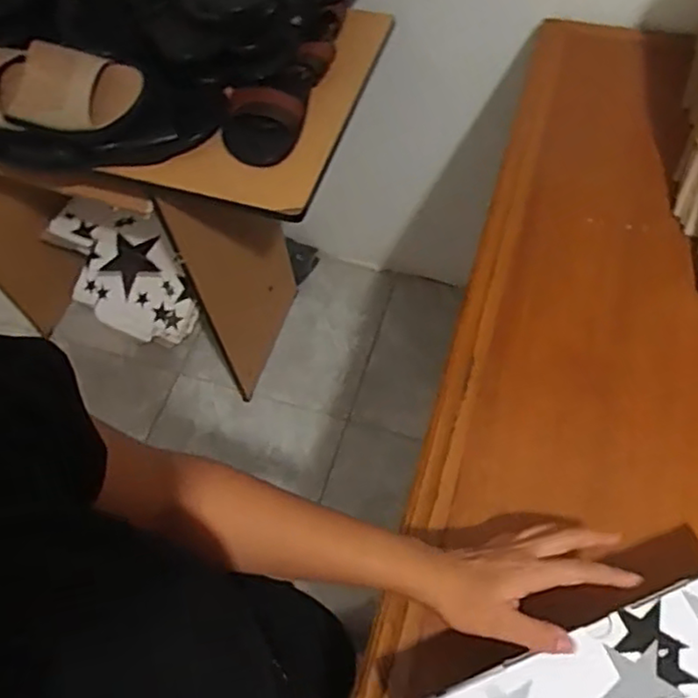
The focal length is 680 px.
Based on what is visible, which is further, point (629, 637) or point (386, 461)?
point (386, 461)

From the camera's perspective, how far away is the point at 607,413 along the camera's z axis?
2.175 feet

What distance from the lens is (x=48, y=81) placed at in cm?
81.0

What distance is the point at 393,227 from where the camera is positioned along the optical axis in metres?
1.759

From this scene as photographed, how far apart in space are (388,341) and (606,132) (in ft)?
2.777

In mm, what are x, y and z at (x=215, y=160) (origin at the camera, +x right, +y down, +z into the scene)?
(-177, -250, 886)

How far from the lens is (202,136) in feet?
2.856

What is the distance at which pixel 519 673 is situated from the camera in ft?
1.526

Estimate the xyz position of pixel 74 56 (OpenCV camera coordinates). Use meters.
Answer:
(-0.334, -0.357, 0.809)

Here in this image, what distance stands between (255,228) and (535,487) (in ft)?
2.863

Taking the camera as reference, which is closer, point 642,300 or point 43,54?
point 642,300

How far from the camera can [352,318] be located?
1.630 metres

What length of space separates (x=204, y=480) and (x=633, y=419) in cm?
42.4

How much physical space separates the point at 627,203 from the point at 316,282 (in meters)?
1.005

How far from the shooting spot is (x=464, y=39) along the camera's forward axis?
1.707 m

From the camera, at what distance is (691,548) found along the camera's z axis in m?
0.579

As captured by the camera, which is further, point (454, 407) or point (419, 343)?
point (419, 343)

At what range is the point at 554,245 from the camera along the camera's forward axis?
755 mm

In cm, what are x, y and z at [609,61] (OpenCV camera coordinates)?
(32.1, -35.4, 83.0)

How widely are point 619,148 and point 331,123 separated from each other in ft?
1.190

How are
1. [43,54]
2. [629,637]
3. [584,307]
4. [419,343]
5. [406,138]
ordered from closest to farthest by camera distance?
[629,637]
[584,307]
[43,54]
[419,343]
[406,138]

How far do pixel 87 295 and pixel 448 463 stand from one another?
1.040 metres

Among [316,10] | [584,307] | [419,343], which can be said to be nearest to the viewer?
[584,307]
